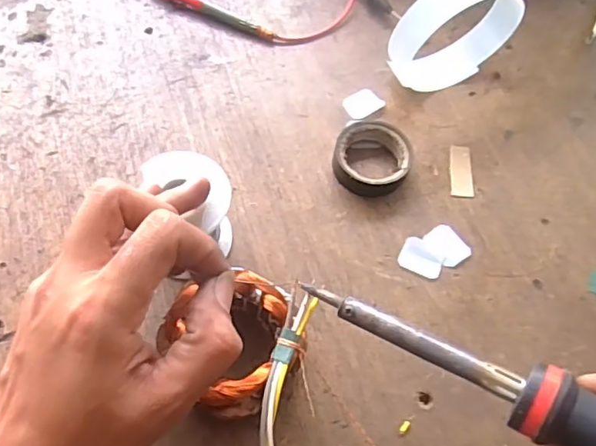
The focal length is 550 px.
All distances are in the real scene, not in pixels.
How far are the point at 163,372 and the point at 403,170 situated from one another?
20.5 centimetres

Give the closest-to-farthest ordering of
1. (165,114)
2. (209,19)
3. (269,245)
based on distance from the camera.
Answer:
(269,245)
(165,114)
(209,19)

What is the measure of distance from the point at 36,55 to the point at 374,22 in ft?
0.84

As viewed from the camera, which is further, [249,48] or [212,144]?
[249,48]

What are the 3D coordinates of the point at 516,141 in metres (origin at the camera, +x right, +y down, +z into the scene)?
(0.141, -0.054, 0.390)

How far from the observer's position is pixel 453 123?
0.39m

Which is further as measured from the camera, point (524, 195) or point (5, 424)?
point (524, 195)

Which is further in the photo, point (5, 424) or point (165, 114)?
point (165, 114)

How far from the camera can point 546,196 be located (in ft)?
1.22

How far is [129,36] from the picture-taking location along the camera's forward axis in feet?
1.33

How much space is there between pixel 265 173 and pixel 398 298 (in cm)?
11.4

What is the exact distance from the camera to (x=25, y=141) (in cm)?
35.7

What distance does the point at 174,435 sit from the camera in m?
0.28

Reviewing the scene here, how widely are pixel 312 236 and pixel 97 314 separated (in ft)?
0.57

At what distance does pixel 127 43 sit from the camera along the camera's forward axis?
1.320 ft

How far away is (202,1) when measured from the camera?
16.30 inches

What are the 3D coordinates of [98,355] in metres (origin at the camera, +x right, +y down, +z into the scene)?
(-0.075, 0.049, 0.197)

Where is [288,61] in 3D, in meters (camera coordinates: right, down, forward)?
(-0.009, -0.118, 0.406)

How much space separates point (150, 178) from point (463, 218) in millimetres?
194

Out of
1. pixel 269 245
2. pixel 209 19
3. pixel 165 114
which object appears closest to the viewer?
pixel 269 245

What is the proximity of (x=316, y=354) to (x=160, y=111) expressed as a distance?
0.642ft

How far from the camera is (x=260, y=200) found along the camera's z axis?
1.156 ft

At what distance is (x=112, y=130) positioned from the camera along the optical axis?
0.37 metres
